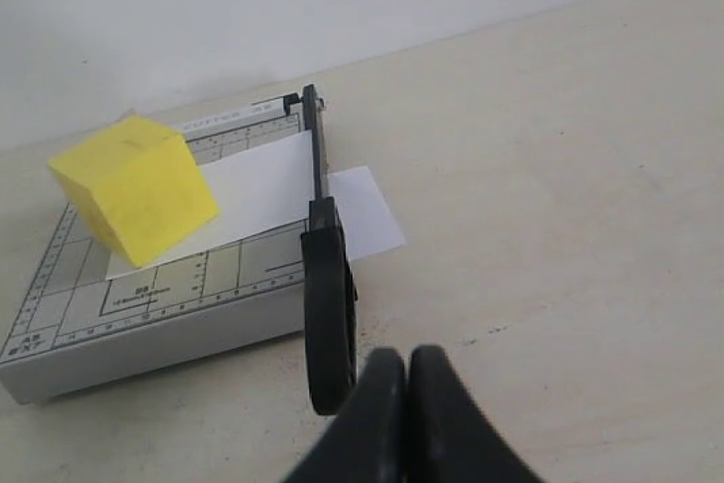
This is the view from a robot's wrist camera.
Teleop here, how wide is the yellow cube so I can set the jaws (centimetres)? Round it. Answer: 8 centimetres
